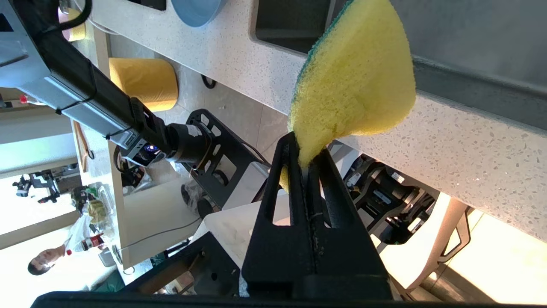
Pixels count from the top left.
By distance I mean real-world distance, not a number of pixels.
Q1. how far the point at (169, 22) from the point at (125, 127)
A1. The actual distance between the point at (169, 22) and the point at (125, 127) is close to 31.4cm.

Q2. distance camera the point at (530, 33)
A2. Measured from the camera, the point at (530, 33) is 39.2cm away.

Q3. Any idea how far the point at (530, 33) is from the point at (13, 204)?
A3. From the point at (530, 33) to the point at (13, 204) it is 535.4cm.

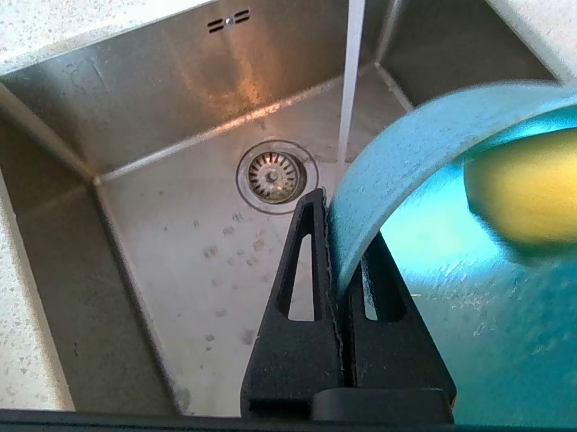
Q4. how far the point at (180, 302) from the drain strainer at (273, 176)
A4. The actual distance between the point at (180, 302) and the drain strainer at (273, 176) is close to 21.5cm.

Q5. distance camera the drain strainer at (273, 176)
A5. Measured from the camera, the drain strainer at (273, 176) is 57.0cm away.

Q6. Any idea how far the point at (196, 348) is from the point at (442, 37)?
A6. From the point at (196, 348) to the point at (442, 37) it is 49.1cm.

